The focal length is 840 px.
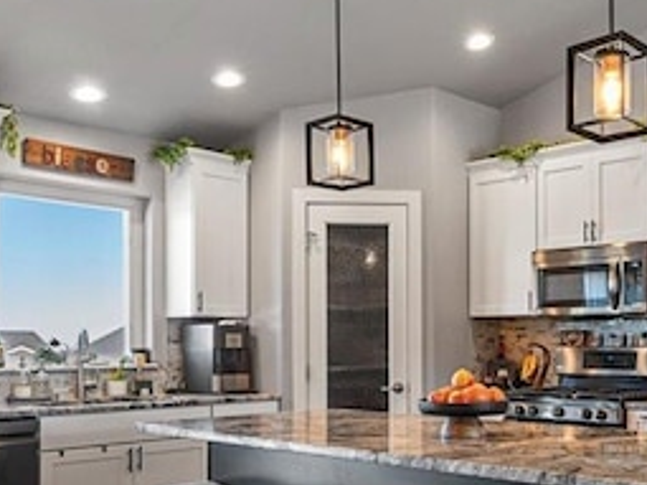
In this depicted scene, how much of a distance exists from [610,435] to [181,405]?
2.84 m

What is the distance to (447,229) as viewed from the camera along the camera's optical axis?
5407 millimetres

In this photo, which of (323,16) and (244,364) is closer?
(323,16)

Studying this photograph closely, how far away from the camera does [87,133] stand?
5520 millimetres

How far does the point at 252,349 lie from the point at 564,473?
3.82 metres

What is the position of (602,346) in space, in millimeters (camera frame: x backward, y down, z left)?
(-4984, 642, -1745)

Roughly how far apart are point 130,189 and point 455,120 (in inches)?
83.0

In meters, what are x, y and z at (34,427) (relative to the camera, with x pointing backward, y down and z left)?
(-4.33, 0.92, 1.38)

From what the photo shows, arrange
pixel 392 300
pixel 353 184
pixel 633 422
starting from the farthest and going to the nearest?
pixel 392 300, pixel 633 422, pixel 353 184

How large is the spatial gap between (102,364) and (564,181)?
3037 mm

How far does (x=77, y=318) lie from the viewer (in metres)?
5.40

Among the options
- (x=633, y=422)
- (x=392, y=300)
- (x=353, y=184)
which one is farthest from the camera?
(x=392, y=300)

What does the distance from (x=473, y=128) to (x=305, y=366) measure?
1.94m

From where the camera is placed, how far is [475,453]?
228 centimetres

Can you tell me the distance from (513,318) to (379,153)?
141cm

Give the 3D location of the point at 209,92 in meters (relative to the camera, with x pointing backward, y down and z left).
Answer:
(-5.31, -0.87, 0.64)

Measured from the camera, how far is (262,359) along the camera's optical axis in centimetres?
553

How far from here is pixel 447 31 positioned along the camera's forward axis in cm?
482

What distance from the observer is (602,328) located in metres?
5.05

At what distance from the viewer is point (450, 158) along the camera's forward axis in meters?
5.46

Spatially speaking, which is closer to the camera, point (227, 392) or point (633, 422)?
point (633, 422)

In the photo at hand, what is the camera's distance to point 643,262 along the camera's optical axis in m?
4.53

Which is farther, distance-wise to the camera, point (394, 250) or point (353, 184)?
point (394, 250)
